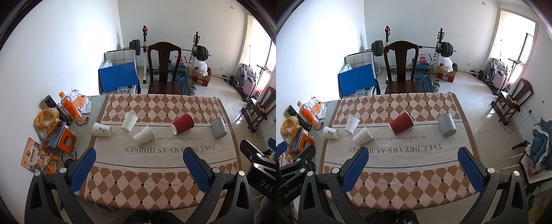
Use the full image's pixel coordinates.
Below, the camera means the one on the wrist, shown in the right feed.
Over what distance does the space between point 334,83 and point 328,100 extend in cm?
22.4

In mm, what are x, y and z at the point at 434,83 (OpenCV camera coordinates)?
(388, -609, 1856)

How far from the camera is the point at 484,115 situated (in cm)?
160.1

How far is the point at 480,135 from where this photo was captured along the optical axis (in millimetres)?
1353

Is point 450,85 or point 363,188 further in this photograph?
point 450,85

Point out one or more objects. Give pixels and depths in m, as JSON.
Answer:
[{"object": "red ribbed cup", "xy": [401, 123], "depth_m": 0.504}, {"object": "grey cup", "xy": [446, 125], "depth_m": 0.506}]

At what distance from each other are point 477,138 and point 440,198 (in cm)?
126.3

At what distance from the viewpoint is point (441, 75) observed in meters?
2.047

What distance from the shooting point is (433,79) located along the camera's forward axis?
2.089 m

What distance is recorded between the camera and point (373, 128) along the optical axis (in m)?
0.552

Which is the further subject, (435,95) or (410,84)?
(410,84)

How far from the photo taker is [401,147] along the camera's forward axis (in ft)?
1.639

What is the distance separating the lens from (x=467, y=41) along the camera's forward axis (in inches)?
68.89

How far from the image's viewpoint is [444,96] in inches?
28.90

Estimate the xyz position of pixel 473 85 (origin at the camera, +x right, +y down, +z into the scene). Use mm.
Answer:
(1400, -736, 2133)

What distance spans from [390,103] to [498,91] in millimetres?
2681

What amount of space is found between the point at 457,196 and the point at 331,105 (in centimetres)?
98.7

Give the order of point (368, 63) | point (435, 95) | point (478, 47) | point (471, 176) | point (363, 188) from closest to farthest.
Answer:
point (471, 176) → point (363, 188) → point (435, 95) → point (368, 63) → point (478, 47)
